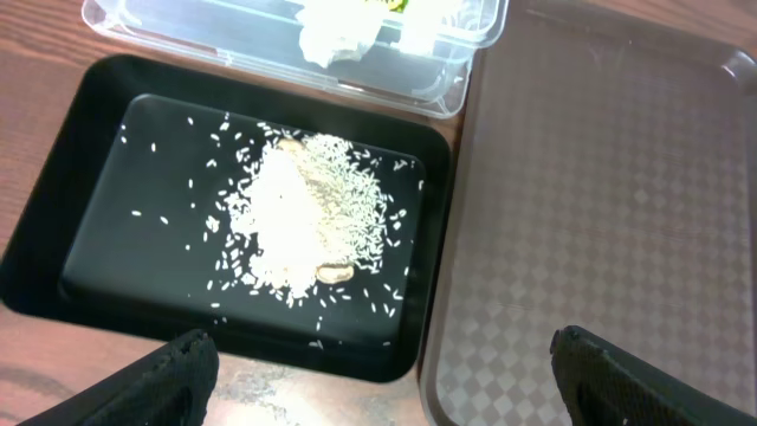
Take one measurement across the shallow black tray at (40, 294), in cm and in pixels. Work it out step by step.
Physical size ≈ 27.5 cm
Opposite edges: (39, 177), (437, 254)
Size in the image = √((437 - 39)² + (254 - 177)²) = 405 px
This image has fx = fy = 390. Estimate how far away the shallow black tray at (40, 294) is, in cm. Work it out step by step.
Distance = focal length · physical size / size in the image = 390 · 27.5 / 405 = 26.5 cm
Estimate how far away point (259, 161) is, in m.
0.311
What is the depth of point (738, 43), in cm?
39.9
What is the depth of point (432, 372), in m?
0.289
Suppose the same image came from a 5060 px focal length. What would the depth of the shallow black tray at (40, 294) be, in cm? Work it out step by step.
Distance = focal length · physical size / size in the image = 5060 · 27.5 / 405 = 343.6 cm
